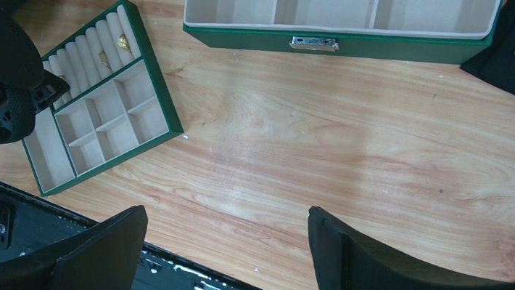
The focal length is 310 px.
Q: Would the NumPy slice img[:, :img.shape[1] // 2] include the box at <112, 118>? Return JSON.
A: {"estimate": "yes"}
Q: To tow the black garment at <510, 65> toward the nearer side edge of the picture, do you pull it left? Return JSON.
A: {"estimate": "no"}
